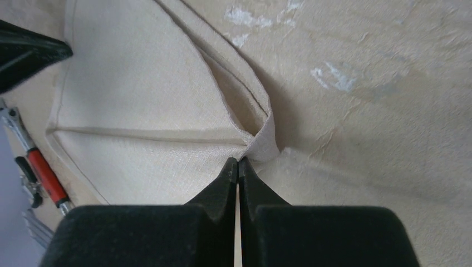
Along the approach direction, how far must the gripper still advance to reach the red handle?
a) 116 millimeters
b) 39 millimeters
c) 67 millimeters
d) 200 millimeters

a)

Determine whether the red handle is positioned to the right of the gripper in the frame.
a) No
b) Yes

a)

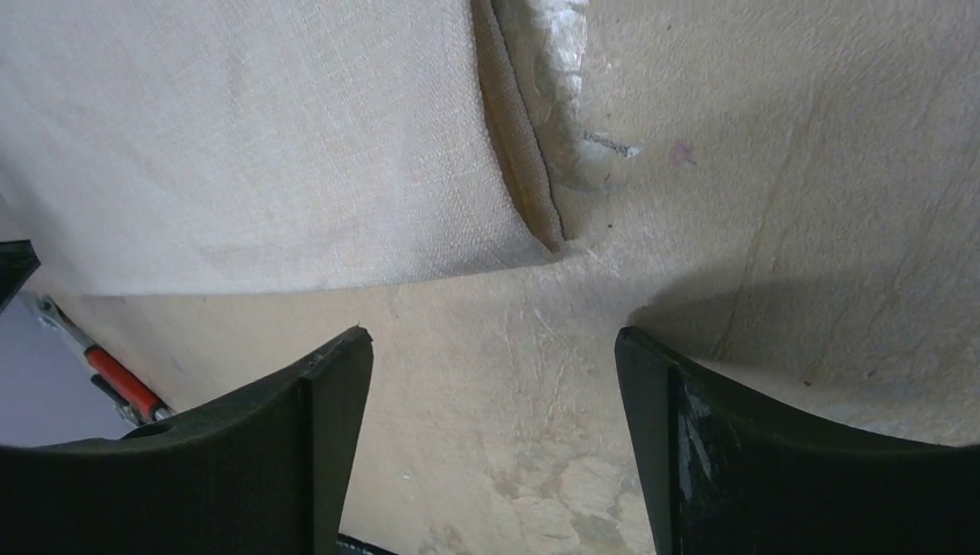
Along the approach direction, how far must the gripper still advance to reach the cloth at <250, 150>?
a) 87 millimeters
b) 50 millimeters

a)

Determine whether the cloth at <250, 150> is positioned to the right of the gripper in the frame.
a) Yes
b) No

b)

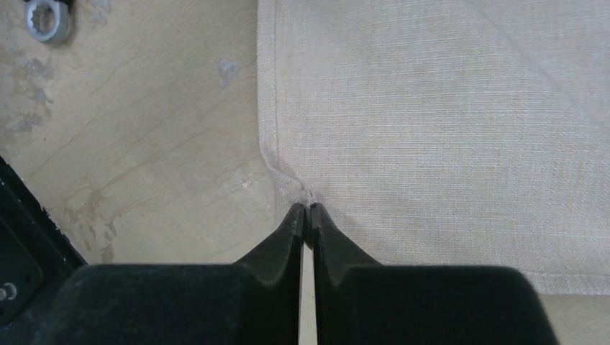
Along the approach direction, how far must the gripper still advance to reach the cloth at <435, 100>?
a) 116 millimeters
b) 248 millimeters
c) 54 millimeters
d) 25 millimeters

c)

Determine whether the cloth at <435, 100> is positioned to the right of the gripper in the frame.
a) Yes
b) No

a)

